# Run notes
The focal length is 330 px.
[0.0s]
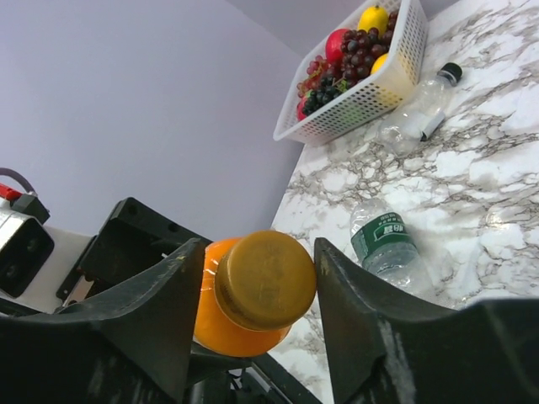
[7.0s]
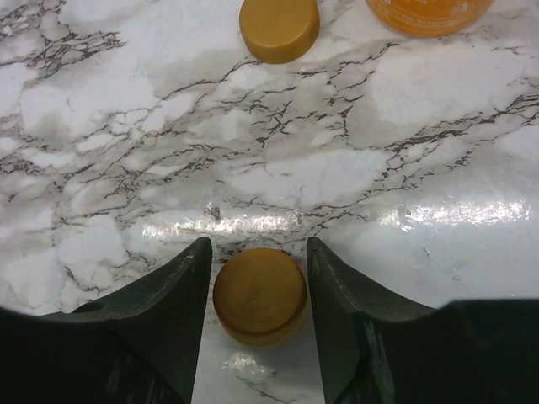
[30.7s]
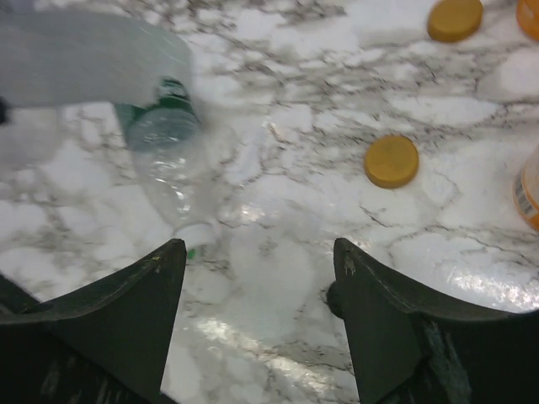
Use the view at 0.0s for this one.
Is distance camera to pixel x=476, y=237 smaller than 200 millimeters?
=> No
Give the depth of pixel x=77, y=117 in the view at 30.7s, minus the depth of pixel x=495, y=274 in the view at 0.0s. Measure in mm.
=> 83 millimeters
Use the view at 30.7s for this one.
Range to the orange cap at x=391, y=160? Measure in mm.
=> 246 millimeters
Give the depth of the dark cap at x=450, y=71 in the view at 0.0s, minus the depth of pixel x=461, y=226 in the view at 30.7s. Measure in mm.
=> 256 millimeters
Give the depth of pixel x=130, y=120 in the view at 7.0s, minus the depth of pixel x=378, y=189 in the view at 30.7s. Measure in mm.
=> -70 millimeters
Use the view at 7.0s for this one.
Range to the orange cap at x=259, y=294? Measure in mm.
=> 134 millimeters
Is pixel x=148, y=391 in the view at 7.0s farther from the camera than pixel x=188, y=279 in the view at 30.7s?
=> No
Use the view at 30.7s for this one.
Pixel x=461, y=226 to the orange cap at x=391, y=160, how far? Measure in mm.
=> 66 millimeters
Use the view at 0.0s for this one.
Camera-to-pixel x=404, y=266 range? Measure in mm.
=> 398 millimeters
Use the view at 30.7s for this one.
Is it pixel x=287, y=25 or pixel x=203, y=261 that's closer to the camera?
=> Pixel x=203, y=261
